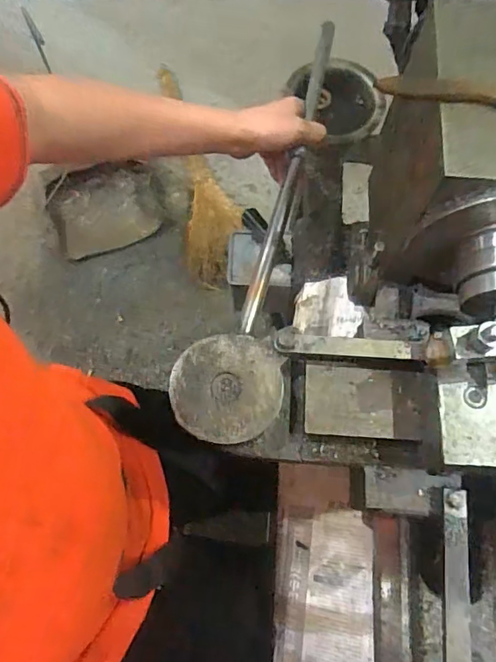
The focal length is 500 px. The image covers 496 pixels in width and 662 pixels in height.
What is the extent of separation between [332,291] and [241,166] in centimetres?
105.9

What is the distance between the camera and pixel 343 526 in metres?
0.539

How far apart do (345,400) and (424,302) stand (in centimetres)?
17.1

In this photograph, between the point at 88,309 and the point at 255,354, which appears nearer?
the point at 255,354

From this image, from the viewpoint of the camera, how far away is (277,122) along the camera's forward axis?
53.3 centimetres

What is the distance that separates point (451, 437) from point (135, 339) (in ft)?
3.589

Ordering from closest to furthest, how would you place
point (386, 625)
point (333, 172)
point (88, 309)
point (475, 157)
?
1. point (475, 157)
2. point (386, 625)
3. point (333, 172)
4. point (88, 309)

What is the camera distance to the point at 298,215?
0.730 meters

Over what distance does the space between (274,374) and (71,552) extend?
0.706 feet

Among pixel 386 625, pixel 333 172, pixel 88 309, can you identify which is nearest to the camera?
pixel 386 625

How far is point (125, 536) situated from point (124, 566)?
0.086 feet

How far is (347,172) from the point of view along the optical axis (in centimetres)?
73.7

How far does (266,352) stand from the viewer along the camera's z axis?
0.457 meters

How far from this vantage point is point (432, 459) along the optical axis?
1.477 ft

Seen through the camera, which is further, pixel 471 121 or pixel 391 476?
pixel 391 476

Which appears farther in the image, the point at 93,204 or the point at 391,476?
the point at 93,204

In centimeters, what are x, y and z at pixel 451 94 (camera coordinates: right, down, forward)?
(15.1, -17.4, 38.9)

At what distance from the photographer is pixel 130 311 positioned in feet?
4.680

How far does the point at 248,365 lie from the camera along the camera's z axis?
0.454m

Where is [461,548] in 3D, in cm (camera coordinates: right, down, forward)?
(17.9, 18.3, 41.5)

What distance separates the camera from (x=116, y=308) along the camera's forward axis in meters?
1.423

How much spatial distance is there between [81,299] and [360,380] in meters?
1.132

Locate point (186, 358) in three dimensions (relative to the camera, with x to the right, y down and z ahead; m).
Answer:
(-0.056, 0.025, 0.453)
